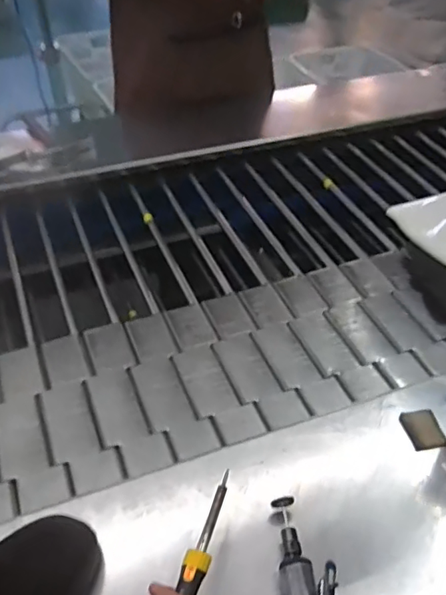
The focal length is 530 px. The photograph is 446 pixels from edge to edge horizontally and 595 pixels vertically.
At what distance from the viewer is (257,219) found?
125.4 centimetres

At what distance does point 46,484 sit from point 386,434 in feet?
1.381

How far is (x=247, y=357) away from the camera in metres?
0.795

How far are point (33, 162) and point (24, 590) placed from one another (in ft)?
2.946

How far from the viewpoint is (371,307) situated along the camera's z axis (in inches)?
34.77

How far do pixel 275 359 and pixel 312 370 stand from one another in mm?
58

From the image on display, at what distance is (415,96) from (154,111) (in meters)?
0.863

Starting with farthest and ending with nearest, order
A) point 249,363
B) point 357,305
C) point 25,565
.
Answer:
point 357,305
point 249,363
point 25,565

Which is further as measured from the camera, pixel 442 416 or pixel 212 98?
pixel 212 98

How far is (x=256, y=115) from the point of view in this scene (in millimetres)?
1508

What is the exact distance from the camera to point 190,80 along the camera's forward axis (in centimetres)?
136.0

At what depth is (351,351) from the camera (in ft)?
2.607

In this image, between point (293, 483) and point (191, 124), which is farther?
point (191, 124)

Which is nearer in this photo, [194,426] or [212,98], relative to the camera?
[194,426]

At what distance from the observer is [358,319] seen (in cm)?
85.4

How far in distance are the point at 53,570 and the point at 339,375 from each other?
46.1cm

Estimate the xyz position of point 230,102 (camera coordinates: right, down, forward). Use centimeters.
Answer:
(2.2, -46.7, 145.0)

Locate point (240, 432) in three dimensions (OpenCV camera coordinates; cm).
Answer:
(2.3, 17.8, 67.7)

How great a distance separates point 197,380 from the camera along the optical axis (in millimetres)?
756

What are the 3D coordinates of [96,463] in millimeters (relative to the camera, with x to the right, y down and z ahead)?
(-158, 210, 648)

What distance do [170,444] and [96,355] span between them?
0.680 feet

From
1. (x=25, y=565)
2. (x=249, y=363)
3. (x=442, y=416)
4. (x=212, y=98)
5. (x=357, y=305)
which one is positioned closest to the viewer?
(x=25, y=565)

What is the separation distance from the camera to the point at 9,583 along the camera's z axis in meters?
0.450
